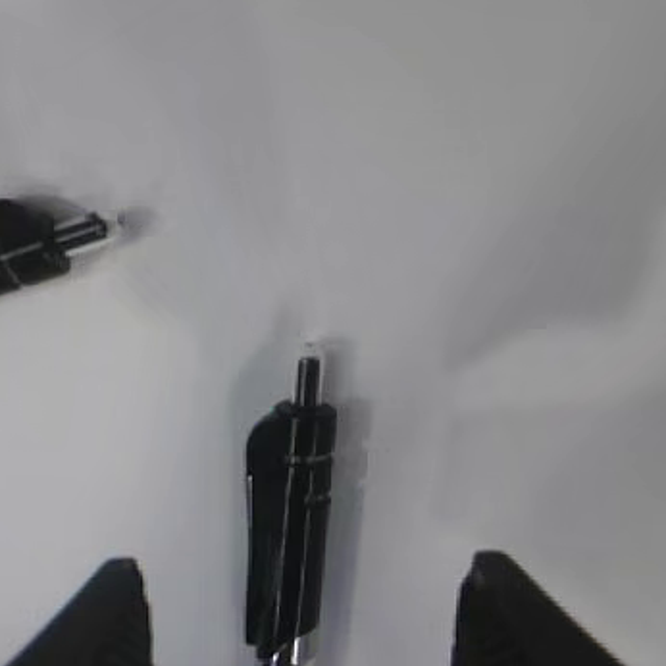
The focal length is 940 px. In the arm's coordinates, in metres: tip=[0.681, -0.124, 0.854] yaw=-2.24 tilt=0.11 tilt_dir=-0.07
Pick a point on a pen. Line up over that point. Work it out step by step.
Pen: at (289, 451)
Spot straight below the gripper: (306, 443)
Gap right in the image ≈ -0.003 m
Gap up in the image ≈ -0.001 m
Image right, in the arm's axes = (cos(yaw), sin(yaw)) = (cos(-2.24), sin(-2.24)) = (-0.620, -0.784)
Image up, in the arm's axes = (-sin(yaw), cos(yaw)) = (0.784, -0.620)
Move = gap right × image right + gap up × image up = -0.003 × (-0.620, -0.784) + (-0.001) × (0.784, -0.620) = (0.001, 0.003) m
New position = tip + move = (0.681, -0.124) + (0.001, 0.003) = (0.682, -0.121) m
Distance to move = √(0.001² + 0.003²) = 0.003 m
Lined up already (within 0.02 m)? 0.003 < 0.02, so yes
